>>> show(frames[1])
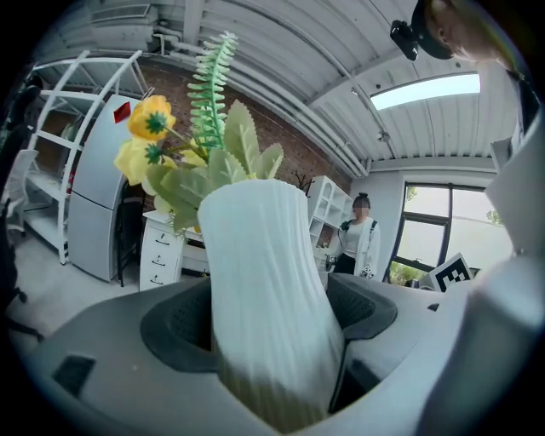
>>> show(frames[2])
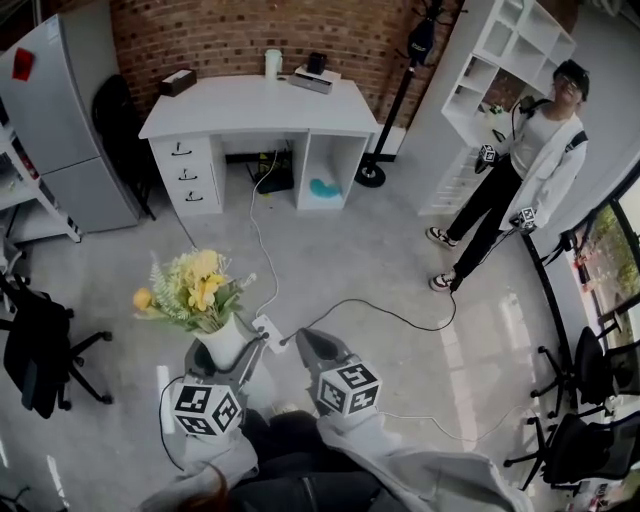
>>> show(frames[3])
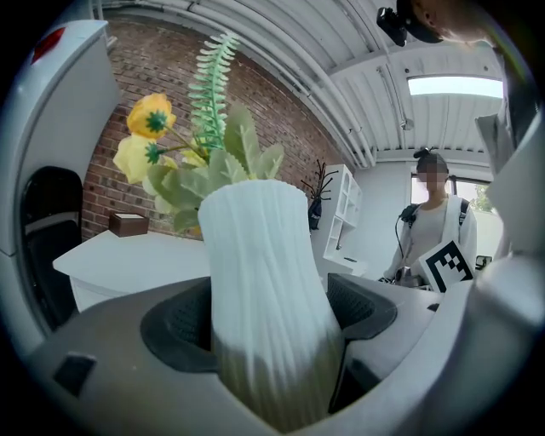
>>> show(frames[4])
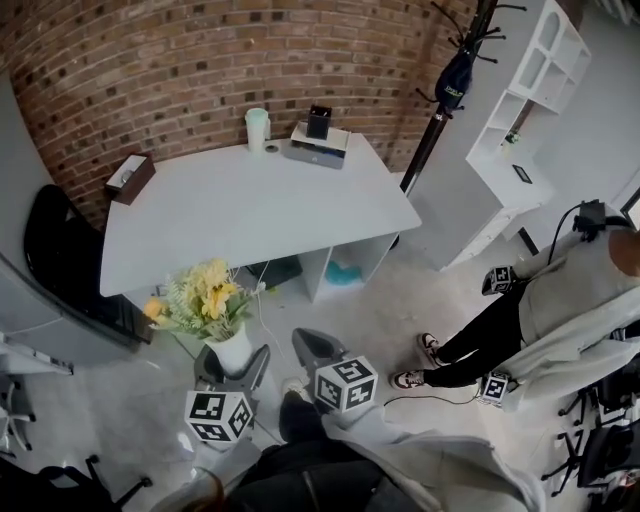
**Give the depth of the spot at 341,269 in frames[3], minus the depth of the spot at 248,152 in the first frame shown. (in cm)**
115 cm

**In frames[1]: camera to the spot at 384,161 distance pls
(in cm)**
approx. 208 cm

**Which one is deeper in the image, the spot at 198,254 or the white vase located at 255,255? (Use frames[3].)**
the spot at 198,254

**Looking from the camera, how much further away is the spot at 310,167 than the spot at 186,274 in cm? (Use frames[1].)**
approx. 76 cm

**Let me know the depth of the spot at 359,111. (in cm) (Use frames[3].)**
approx. 142 cm

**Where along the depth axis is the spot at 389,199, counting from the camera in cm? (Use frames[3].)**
approx. 186 cm

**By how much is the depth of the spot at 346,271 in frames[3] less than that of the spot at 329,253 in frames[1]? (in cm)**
99 cm

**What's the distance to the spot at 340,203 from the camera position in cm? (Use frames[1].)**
approx. 217 cm

